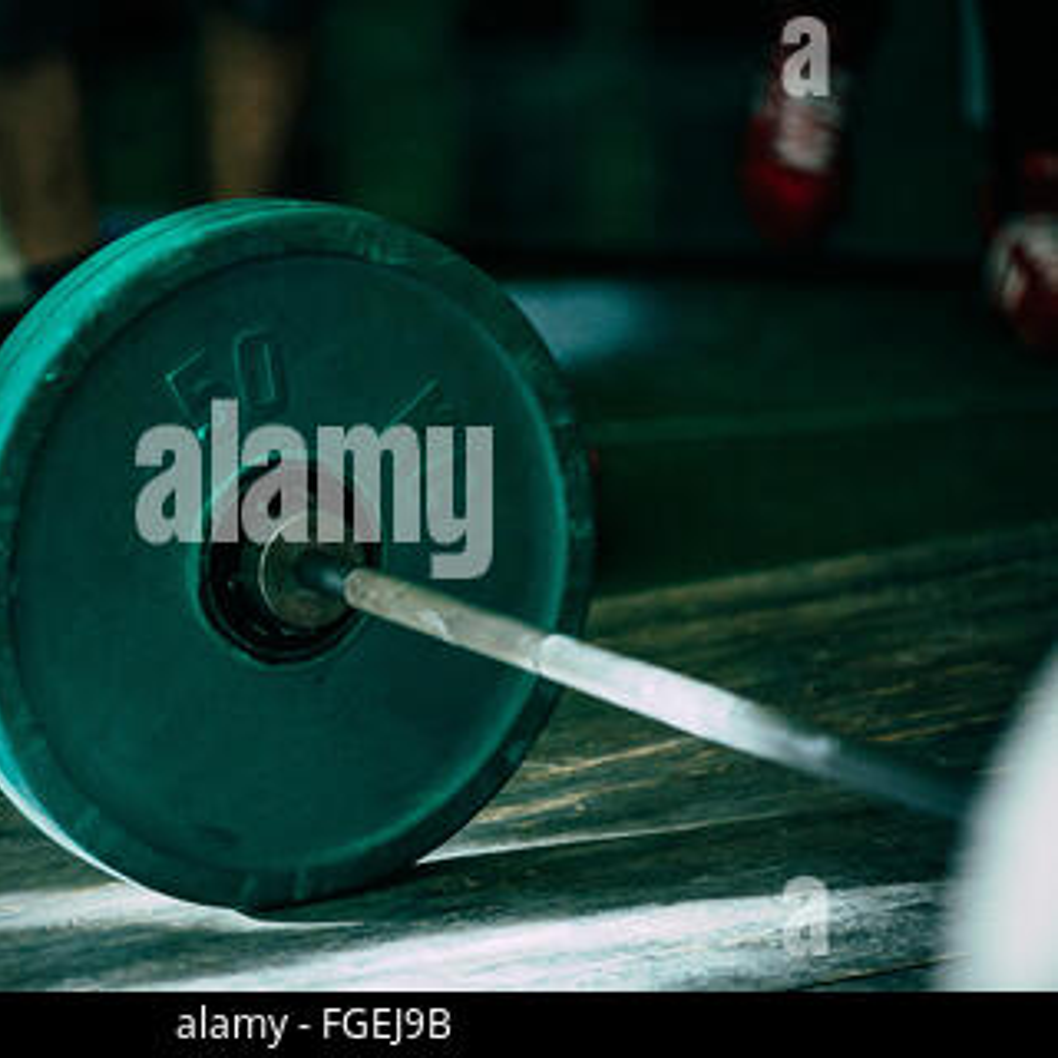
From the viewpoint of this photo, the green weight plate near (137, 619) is 199.6 centimeters away.
